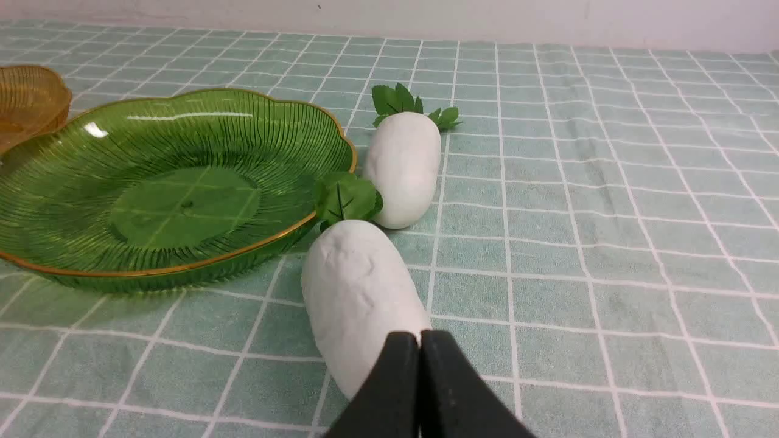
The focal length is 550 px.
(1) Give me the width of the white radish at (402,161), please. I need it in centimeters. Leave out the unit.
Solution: 5.2
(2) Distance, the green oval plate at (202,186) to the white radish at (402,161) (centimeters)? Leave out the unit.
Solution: 16.4
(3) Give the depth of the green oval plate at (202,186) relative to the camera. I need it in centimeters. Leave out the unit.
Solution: 42.8
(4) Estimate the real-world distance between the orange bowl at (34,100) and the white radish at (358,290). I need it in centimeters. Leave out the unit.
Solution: 43.0
